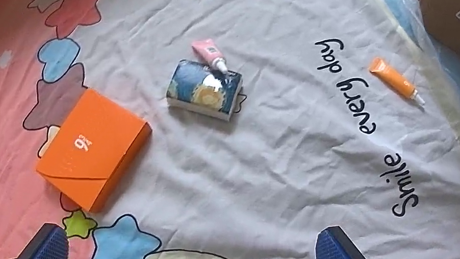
(1) Would cropping away the left half of this picture keep the orange tube at (380, 67) in view?
Solution: Yes
(2) Which edge of the image, right or left, should be trimmed inward to remove the small blue patterned pack at (196, 88) while keeping the orange tube at (380, 67)?
Solution: Left
